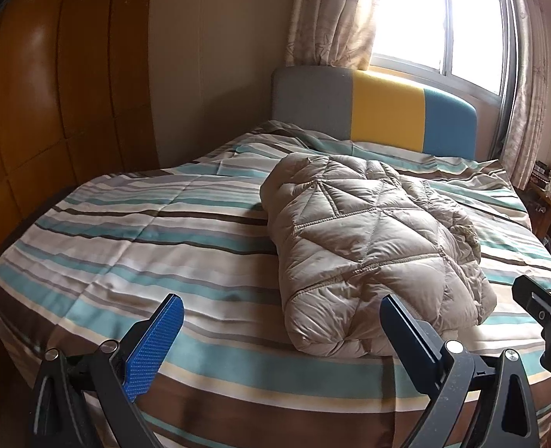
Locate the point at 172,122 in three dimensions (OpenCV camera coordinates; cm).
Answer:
(-79.0, -78.2, 160.1)

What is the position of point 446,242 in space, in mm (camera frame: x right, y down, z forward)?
(199, 20, 227)

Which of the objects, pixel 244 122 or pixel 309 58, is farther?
pixel 244 122

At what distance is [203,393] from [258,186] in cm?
48.0

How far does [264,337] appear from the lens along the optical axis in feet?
0.869

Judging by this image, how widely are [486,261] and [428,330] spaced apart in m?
0.467

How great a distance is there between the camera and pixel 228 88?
4.576 ft

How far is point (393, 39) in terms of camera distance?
1067mm

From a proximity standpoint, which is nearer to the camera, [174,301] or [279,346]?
[174,301]

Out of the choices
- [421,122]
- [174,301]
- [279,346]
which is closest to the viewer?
[174,301]

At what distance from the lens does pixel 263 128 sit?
1.129m

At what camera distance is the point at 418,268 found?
0.616 feet

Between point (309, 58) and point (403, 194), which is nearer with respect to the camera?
point (403, 194)

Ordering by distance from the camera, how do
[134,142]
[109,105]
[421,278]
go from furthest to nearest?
1. [134,142]
2. [109,105]
3. [421,278]

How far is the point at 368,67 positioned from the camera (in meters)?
1.127

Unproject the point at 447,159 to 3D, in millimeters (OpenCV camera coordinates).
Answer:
(901, -351, 990)

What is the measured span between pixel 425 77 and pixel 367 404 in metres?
1.725

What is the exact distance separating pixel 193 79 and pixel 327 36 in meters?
0.962

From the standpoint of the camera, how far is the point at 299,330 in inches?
7.59

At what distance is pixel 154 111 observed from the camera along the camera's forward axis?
1576mm

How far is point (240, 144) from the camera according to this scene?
97.3 cm

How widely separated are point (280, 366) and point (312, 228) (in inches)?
6.25

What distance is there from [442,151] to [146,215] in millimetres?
1345
